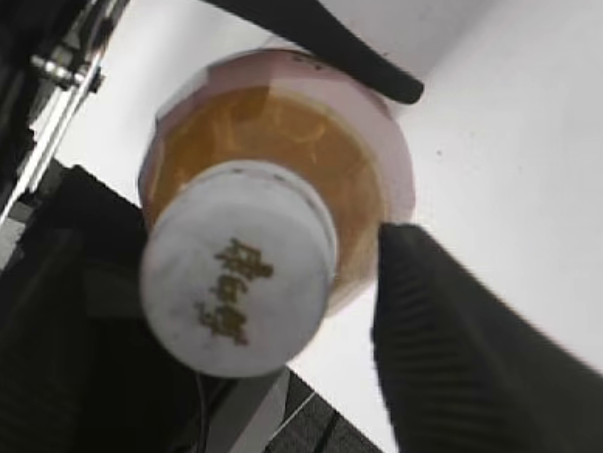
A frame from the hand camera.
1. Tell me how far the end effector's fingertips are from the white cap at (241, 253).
approx. 1.0 cm
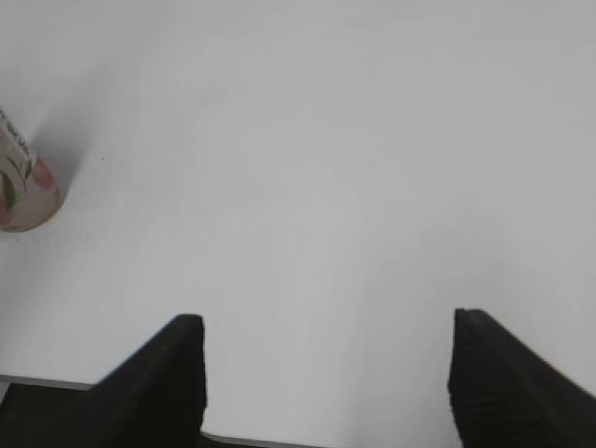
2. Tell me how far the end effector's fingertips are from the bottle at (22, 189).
approx. 37.4 cm
